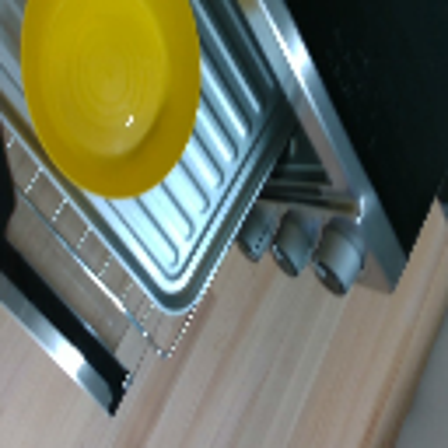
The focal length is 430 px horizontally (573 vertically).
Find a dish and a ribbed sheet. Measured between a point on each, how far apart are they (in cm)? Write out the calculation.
Dish: pixel (110, 89), depth ≈ 34.0 cm
Ribbed sheet: pixel (229, 166), depth ≈ 38.3 cm
Offset across the image ≈ 10.2 cm
Depth offset = 38.3 − 34.0 = 4.3 cm
Total distance = √(offset across the image² + depth offset²) = √(10.2² + 4.3²) = 11.1 cm
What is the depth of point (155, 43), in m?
0.342
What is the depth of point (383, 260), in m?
0.317
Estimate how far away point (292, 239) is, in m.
0.380
